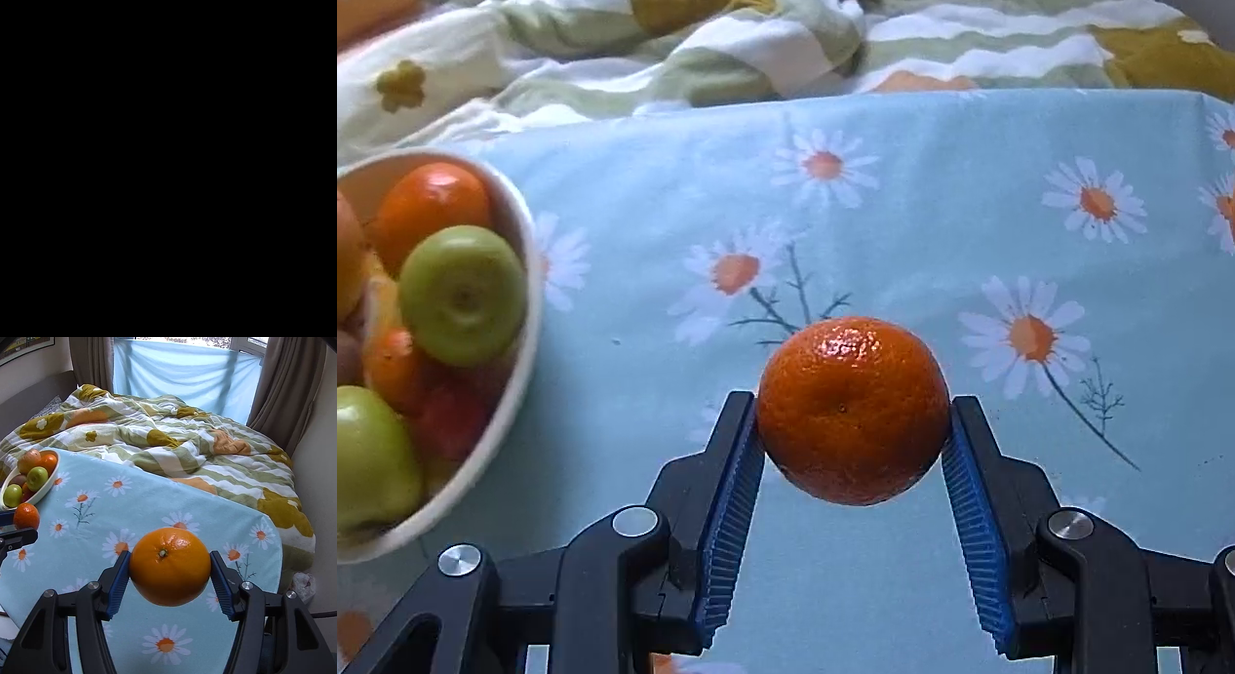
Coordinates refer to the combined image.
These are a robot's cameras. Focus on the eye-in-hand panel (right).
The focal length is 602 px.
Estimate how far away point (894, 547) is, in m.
0.20
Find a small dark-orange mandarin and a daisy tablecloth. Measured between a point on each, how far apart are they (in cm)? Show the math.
Small dark-orange mandarin: pixel (852, 407), depth ~ 10.1 cm
Daisy tablecloth: pixel (908, 208), depth ~ 29.0 cm
Difference across the image ~ 5.6 cm
Depth difference = 29.0 - 10.1 = 18.9 cm
Straight-line distance = sqrt(difference across the image**2 + depth difference**2) = sqrt(5.6**2 + 18.9**2) = 19.7 cm
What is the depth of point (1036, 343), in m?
0.25
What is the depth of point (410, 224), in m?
0.20
